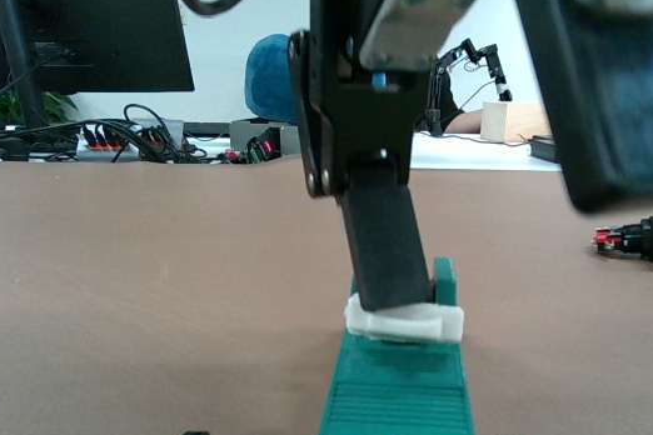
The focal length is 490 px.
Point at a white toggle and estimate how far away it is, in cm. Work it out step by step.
Location: (402, 321)
Edges: (344, 314), (462, 328)
Size in the image = √((462 − 344)² + (328 − 314)²) = 119 px
True size ≈ 4.2 cm
Depth = focal length × true size / size in the image = 490 × 4.2 / 119 = 17.3 cm
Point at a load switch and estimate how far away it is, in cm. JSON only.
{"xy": [397, 405], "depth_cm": 14.1}
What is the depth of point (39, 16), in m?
0.911
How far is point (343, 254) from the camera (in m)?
0.354
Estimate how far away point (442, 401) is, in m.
0.144
